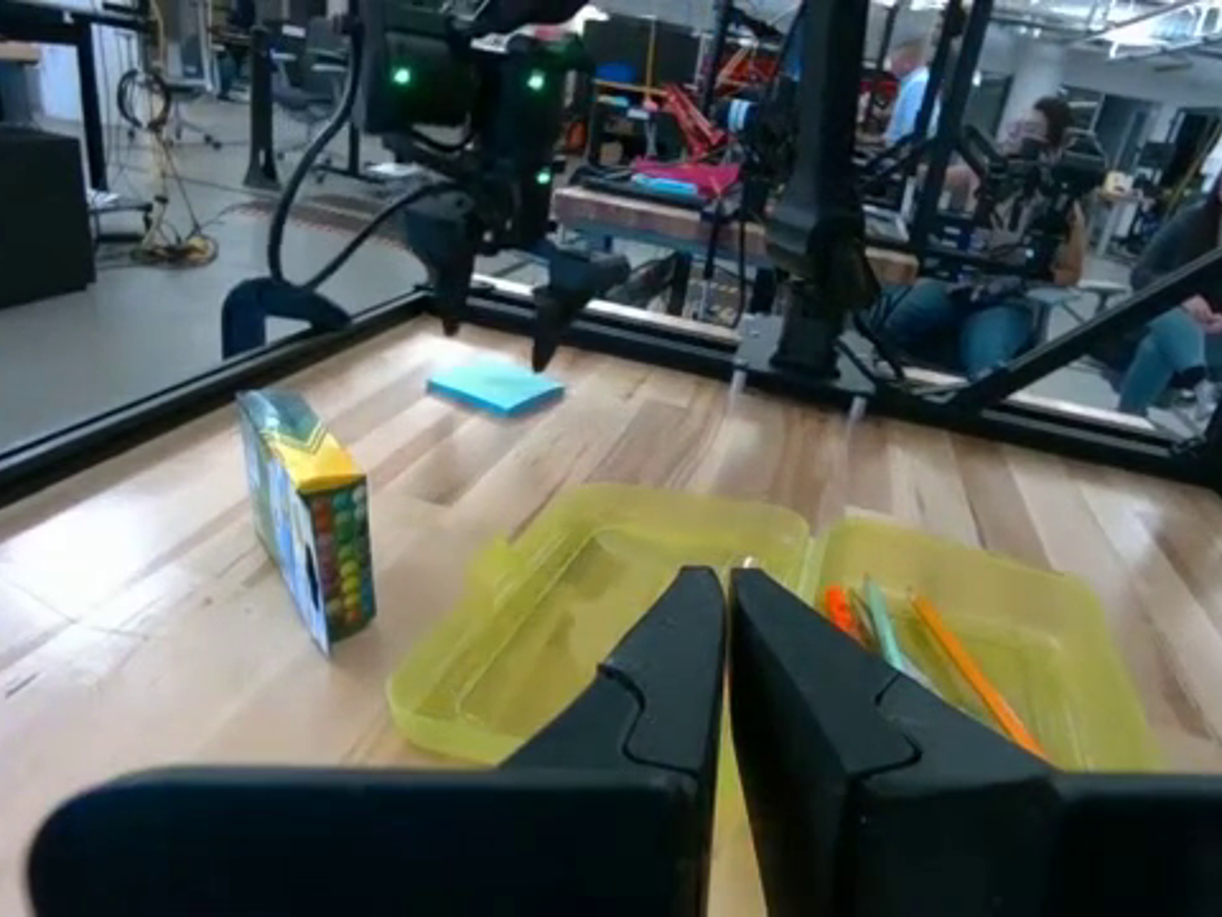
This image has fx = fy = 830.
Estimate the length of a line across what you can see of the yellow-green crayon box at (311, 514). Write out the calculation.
Physical size ≈ 11.4 cm
Endpoints: (294, 395), (330, 647)
Size in pixels = √((330 − 294)² + (647 − 395)²) = 255 px
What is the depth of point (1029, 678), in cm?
40.3
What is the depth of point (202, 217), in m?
3.722
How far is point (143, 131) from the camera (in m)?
3.463
